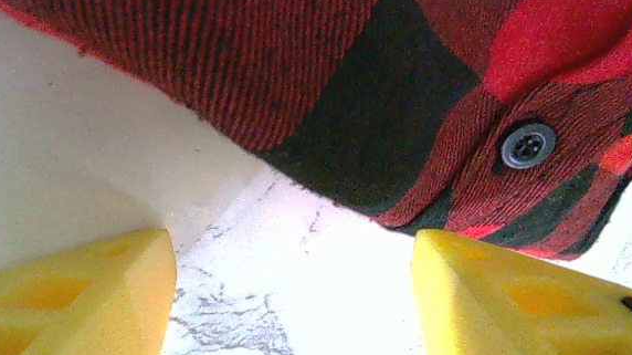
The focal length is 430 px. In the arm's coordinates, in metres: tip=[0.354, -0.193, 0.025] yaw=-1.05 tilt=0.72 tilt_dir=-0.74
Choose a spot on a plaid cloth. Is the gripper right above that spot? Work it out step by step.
Plaid cloth: at (367, 13)
Spot straight below the gripper: (256, 224)
Offset right in the picture ≈ 0.010 m
Offset up in the picture ≈ 0.052 m
Picture right, in the arm's axes = (cos(yaw), sin(yaw)) = (cos(-1.05), sin(-1.05)) = (0.498, -0.867)
Picture up, in the arm's axes = (-sin(yaw), cos(yaw)) = (0.867, 0.498)
Move = offset right × picture right + offset up × picture up = 0.010 × (0.498, -0.867) + 0.052 × (0.867, 0.498) = (0.050, 0.017) m
New position = tip + move = (0.354, -0.193) + (0.050, 0.017) = (0.404, -0.176) m
Length of the move = √(0.050² + 0.017²) = 0.053 m
Lined up (within 0.02 m)? 0.053 ≥ 0.02, so no
